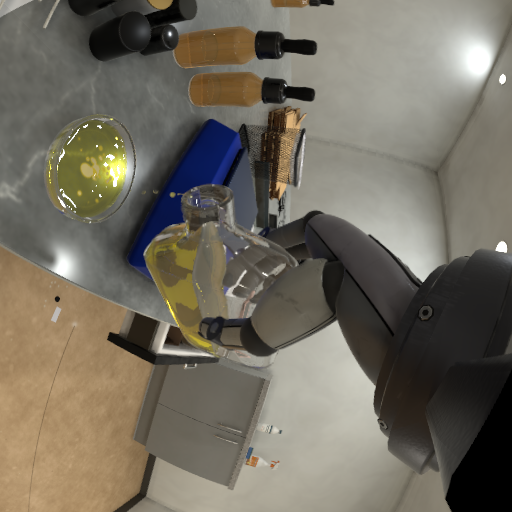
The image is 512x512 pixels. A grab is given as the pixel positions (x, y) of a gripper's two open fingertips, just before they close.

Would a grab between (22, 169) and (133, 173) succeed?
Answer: Yes

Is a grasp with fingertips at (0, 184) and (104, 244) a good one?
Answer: No

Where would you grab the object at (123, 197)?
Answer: [[84, 237], [97, 98]]

